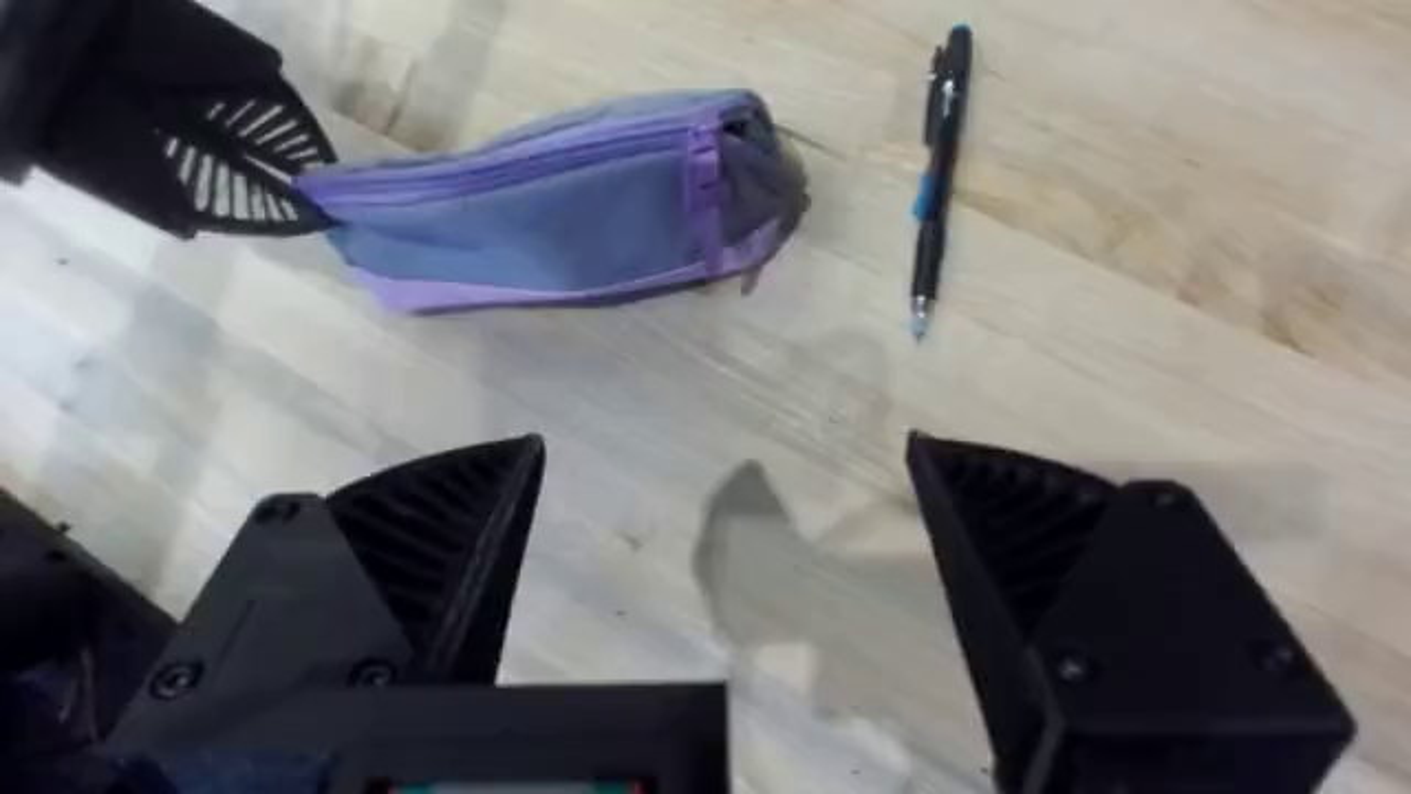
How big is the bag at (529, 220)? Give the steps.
Physical size ≈ 21.4 cm
Edge pixels: (352, 262), (792, 160)
Size in pixels = √((792 - 352)² + (262 - 160)²) = 452 px
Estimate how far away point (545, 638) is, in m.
0.392
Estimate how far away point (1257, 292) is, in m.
0.338
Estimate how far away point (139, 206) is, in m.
0.319
